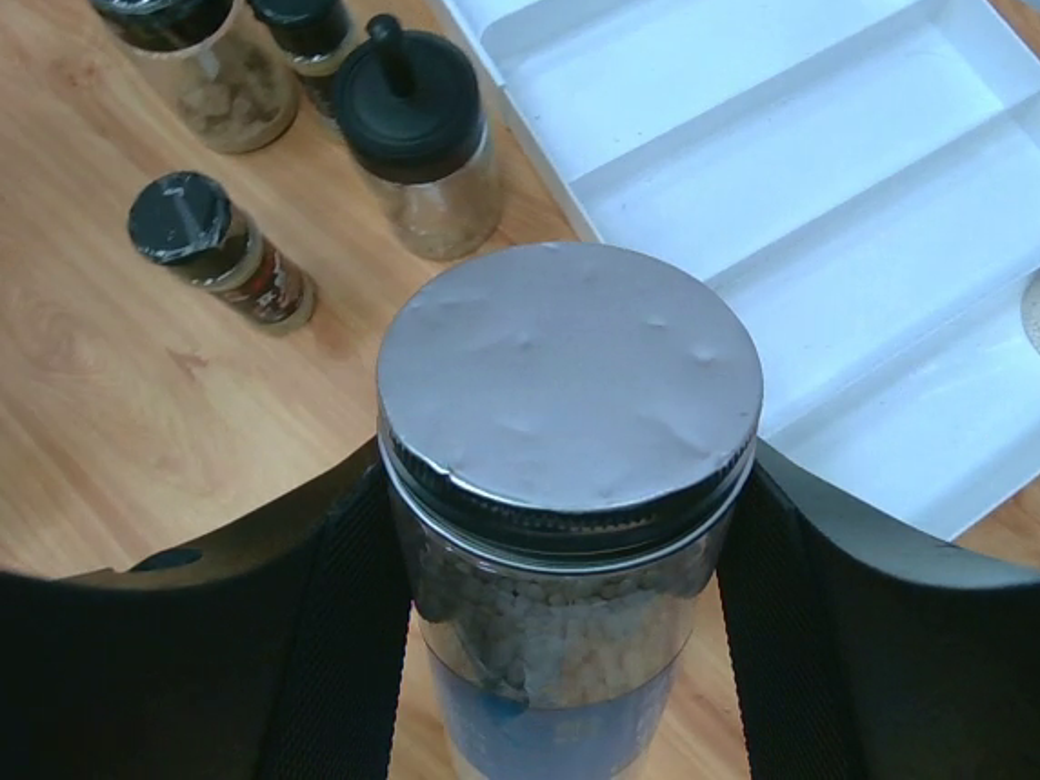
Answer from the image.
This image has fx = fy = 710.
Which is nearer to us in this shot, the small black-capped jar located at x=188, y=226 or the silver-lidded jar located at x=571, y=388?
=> Should be the silver-lidded jar.
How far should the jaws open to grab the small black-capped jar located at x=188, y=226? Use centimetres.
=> Best guess: 3.8 cm.
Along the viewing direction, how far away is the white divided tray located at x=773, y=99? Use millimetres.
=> Looks like 408 mm.
